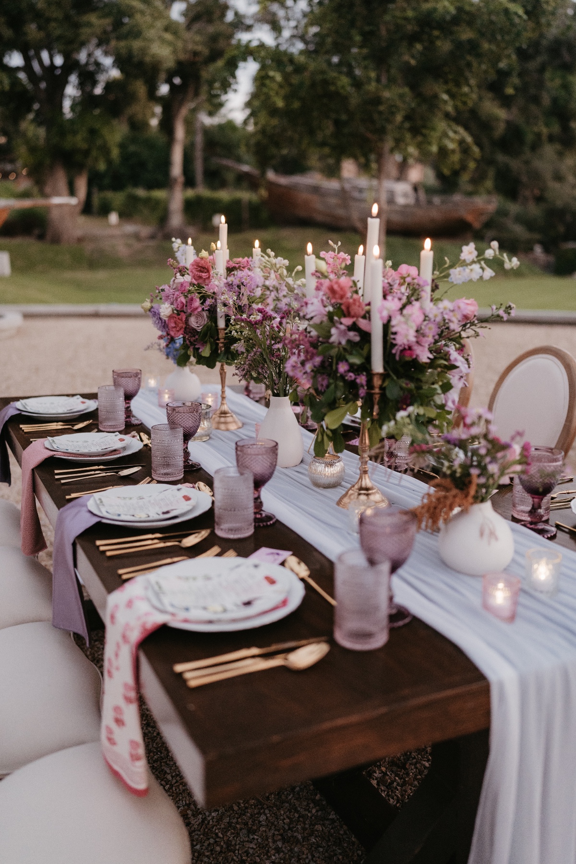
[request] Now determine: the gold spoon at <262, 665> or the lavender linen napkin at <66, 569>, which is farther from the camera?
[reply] The lavender linen napkin.
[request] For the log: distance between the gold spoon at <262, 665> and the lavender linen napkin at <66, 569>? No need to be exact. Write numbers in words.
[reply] Two feet.
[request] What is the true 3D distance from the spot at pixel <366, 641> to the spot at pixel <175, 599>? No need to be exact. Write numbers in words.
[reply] One foot.
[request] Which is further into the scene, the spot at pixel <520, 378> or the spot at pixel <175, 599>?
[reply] The spot at pixel <520, 378>.
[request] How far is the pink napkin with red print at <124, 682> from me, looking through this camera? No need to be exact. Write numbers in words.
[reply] Six feet.
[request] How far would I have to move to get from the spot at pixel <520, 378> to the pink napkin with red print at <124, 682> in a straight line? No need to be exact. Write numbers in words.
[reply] Six feet.
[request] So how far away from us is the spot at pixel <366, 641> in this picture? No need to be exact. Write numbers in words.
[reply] Six feet.
